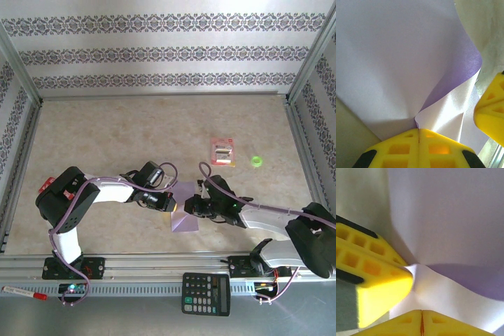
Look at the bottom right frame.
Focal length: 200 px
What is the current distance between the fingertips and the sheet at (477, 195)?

approx. 6.4 cm

